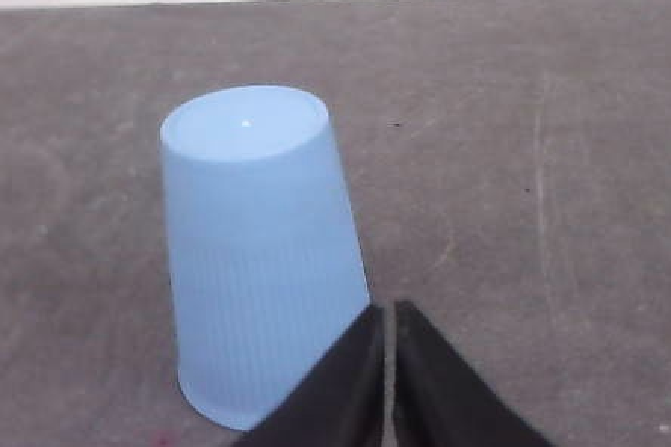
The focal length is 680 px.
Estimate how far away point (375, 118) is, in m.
0.478
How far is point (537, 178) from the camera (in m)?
0.402
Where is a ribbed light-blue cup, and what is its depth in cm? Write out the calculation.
Location: (262, 239)
Endpoints: (169, 264), (359, 248)
Apparent span = √((359 - 169)² + (264 - 248)²) = 191 px
Actual span ≈ 6.9 cm
Depth = focal length × actual span / apparent span = 680 × 6.9 / 191 = 24.6 cm
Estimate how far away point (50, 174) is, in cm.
42.2
